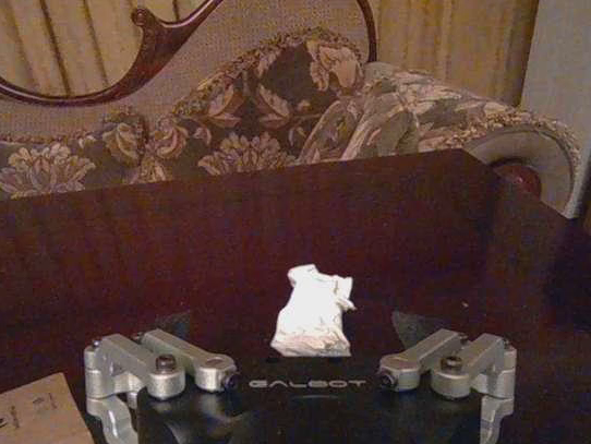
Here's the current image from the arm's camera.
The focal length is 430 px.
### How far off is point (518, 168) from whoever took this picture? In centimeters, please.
About 88.7 cm from the camera.

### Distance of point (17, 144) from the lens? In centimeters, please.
I'd say 130.7 cm.

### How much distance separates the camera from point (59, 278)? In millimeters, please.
That's 311 mm.

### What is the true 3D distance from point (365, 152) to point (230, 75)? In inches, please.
Estimated: 24.9 in.

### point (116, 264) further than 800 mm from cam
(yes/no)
No

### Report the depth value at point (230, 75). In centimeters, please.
Close to 130.2 cm.

